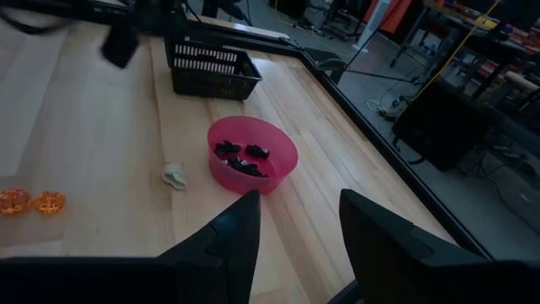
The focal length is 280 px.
Measured from the fingertips, the orange pumpkin at pixel column 15, row 199 is 28.2 cm away.
